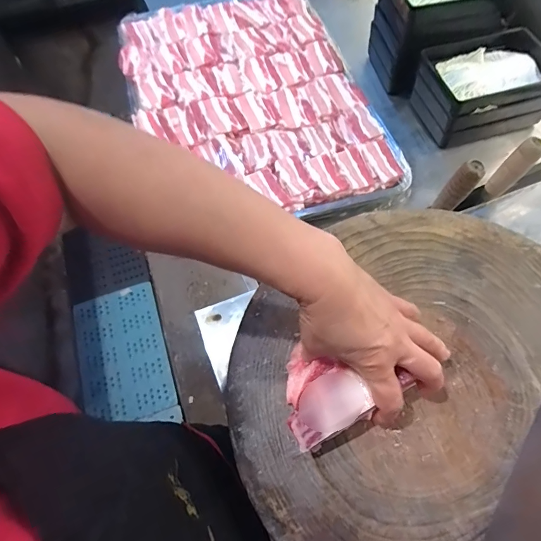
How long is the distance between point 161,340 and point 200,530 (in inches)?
43.33

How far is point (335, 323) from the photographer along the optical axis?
0.871 ft

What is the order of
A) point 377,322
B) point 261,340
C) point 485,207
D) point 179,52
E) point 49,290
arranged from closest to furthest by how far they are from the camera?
point 377,322 → point 261,340 → point 485,207 → point 179,52 → point 49,290

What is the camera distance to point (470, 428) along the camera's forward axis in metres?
0.328

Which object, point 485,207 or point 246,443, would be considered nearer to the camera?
point 246,443

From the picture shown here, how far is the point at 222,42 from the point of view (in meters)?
0.740

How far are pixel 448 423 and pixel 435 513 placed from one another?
0.253 ft

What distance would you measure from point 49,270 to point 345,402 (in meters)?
1.492

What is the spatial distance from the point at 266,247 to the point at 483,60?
58.3 centimetres

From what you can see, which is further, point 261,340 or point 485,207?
point 485,207

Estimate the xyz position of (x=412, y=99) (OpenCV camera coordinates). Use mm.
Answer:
(246, -293, 664)

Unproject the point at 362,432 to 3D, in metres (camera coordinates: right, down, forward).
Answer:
(0.085, 0.151, 0.333)

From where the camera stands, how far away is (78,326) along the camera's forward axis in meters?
1.345

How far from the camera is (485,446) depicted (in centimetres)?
31.9

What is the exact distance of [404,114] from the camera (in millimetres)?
671

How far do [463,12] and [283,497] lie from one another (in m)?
0.707

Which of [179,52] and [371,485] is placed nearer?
[371,485]

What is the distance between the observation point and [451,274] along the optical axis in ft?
1.325

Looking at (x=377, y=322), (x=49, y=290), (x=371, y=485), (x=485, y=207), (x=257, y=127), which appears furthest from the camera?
(x=49, y=290)

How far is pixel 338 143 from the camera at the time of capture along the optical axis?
605mm

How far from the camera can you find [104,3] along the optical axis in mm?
2147

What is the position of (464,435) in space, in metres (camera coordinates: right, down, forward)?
(0.178, 0.152, 0.325)

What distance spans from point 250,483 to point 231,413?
63 mm
